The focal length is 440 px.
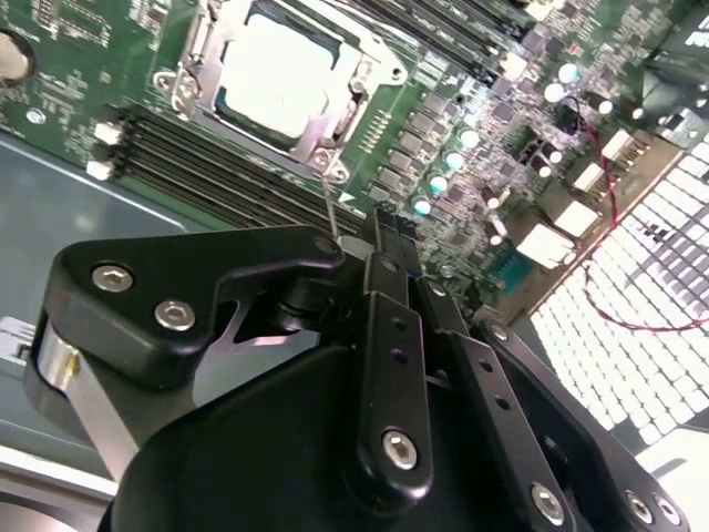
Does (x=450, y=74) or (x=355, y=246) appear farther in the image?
(x=450, y=74)

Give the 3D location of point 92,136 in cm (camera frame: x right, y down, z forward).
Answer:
(-13.2, -6.4, 22.1)

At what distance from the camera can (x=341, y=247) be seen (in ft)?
0.41

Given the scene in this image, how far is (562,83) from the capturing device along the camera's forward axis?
0.20m

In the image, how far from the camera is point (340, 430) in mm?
70

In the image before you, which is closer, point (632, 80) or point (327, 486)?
point (327, 486)

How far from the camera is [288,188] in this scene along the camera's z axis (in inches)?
9.06

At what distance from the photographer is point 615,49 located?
0.19 m

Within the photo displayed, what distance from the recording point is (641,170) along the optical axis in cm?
19.5

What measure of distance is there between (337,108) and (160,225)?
4.35 inches

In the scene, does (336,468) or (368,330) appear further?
(368,330)

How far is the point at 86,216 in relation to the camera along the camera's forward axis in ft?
0.68

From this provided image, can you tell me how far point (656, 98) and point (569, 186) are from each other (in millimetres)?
51

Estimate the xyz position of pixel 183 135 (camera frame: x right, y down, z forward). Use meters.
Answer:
(-0.084, -0.063, 0.217)

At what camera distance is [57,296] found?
68 mm

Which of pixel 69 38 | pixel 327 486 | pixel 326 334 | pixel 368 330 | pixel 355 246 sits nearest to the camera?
pixel 327 486

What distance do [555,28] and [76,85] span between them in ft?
0.73

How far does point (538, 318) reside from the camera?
218mm

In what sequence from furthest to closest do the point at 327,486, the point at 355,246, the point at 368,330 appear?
1. the point at 355,246
2. the point at 368,330
3. the point at 327,486

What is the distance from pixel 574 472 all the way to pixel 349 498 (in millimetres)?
54

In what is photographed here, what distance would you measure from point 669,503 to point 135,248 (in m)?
0.11

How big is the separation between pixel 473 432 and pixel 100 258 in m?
0.07

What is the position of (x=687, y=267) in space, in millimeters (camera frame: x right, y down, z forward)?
(120, 1, 156)
